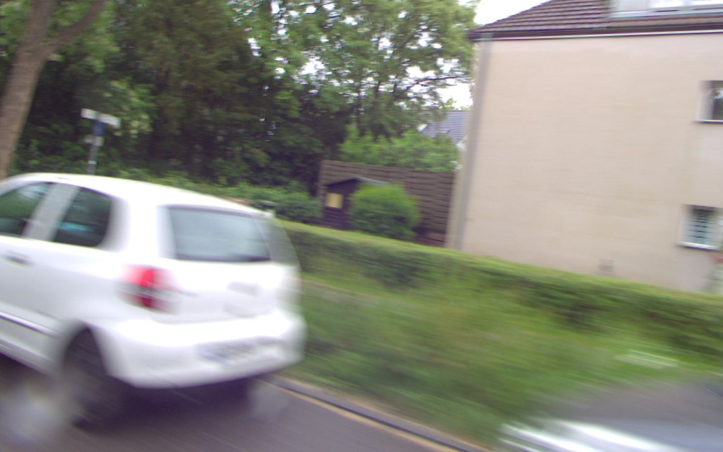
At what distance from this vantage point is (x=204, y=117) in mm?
19504

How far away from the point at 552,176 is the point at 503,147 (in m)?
1.47

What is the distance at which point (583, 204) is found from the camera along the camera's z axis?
43.4ft

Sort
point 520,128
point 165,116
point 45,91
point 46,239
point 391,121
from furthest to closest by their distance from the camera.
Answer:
point 391,121
point 165,116
point 45,91
point 520,128
point 46,239

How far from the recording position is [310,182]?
94.2ft

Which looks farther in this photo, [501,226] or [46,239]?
[501,226]

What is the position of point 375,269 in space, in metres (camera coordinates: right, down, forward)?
(0.25, 0.74, 10.05)

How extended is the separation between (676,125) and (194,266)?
39.3 feet

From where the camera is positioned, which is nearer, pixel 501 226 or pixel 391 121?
pixel 501 226

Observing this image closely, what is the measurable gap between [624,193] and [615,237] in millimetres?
1002

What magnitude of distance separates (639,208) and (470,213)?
13.5ft

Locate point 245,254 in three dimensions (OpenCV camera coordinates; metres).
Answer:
(-0.88, 0.21, 4.31)

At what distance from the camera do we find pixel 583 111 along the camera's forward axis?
13.3m

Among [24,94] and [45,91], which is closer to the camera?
[24,94]

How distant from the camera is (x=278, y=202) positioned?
17.9 meters

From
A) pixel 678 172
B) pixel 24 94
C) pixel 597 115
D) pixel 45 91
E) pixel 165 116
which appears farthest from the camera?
pixel 165 116

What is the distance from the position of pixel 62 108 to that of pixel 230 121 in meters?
5.24

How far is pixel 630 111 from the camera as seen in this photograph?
12.7 m

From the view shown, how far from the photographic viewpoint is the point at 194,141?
68.2 ft

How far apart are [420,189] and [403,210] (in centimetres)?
425

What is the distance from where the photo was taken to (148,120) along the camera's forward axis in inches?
715

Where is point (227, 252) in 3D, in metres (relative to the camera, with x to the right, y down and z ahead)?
(-1.02, 0.20, 4.34)

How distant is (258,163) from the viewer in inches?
1006
